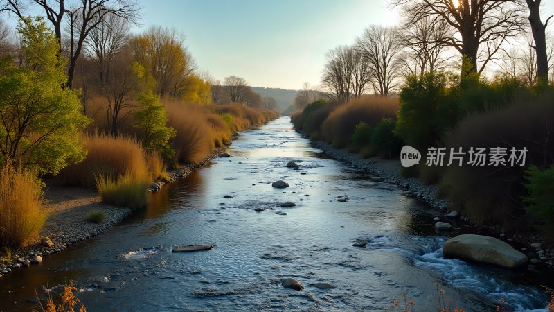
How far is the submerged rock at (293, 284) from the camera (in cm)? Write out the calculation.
Edges: (281, 283), (304, 287)
Actual size ~ 39.3 cm
Apparent size = sqrt((304 - 281)**2 + (287 - 283)**2) = 23 px
Focal length ~ 390 px
Distance from the camera = focal length * actual size / apparent size = 390 * 39.3 / 23 = 666.4 cm
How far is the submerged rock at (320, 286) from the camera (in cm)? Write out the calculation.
Edges: (311, 285), (333, 286)
Actual size ~ 38.1 cm
Apparent size = sqrt((333 - 311)**2 + (286 - 285)**2) = 22 px
Distance from the camera = focal length * actual size / apparent size = 390 * 38.1 / 22 = 675.4 cm
